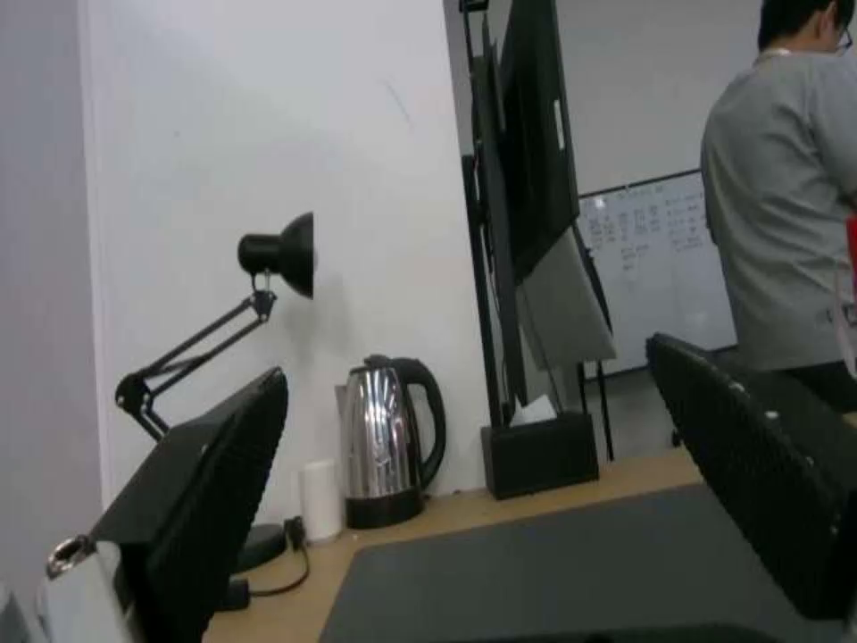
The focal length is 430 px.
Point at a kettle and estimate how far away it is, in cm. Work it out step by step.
Pixel: (388, 476)
Endpoints: (341, 443), (446, 439)
Apparent span = √((446 - 341)² + (443 - 439)²) = 105 px
Real span ≈ 20.2 cm
Depth = focal length × real span / apparent span = 430 × 20.2 / 105 = 82.7 cm
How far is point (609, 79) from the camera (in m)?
2.990
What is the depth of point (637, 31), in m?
2.983
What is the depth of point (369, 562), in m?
0.616
